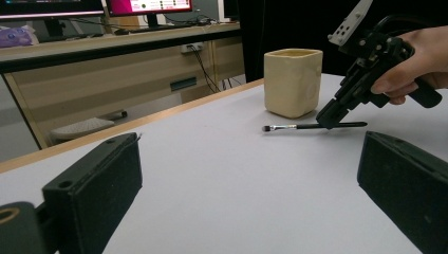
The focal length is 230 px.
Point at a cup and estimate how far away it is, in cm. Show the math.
Position in the image: (293, 65)
Endpoints: (264, 83), (319, 83)
Apparent size = 319 - 264 = 55 px
Real size ≈ 9.5 cm
Distance = focal length * real size / apparent size = 230 * 9.5 / 55 = 39.7 cm
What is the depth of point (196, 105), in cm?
58.1
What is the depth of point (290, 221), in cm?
21.2
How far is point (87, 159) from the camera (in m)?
0.071
